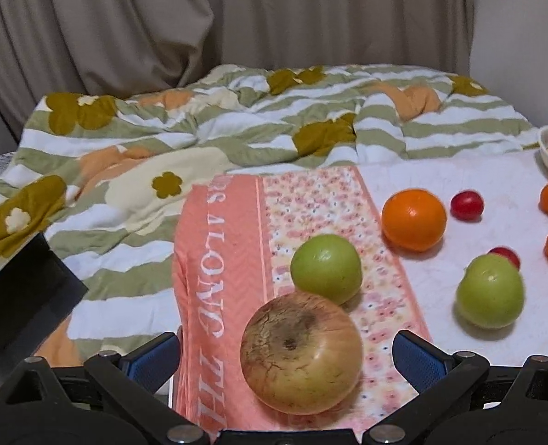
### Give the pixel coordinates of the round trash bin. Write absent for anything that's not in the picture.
absent

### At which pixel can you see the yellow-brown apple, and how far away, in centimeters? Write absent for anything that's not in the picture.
<302, 353>, 16.5 cm

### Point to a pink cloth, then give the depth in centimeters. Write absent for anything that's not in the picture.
<213, 231>, 31.6 cm

